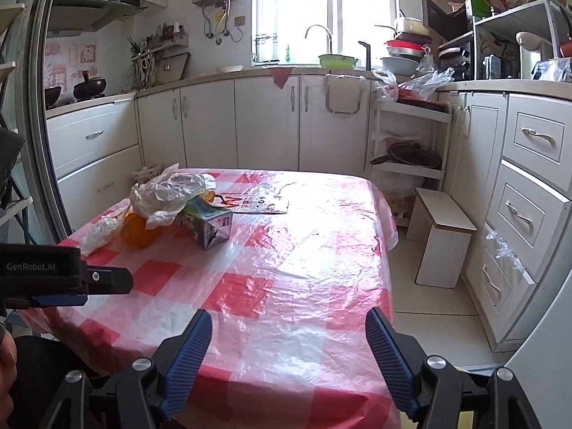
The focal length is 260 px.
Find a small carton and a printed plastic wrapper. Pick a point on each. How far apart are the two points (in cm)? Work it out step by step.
Small carton: pixel (209, 223), depth ≈ 28.2 cm
Printed plastic wrapper: pixel (421, 88), depth ≈ 88.3 cm
Offset in the image plane ≈ 98.9 cm
Depth offset = 88.3 - 28.2 = 60.1 cm
Distance = √(offset in the image plane² + depth offset²) = √(98.9² + 60.1²) = 115.7 cm
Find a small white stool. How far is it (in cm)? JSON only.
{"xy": [440, 223], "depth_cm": 74.2}
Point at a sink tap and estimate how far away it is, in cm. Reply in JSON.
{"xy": [331, 35], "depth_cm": 131.9}
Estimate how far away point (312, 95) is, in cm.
115.1
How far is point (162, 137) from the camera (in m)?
1.407
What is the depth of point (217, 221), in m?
0.292
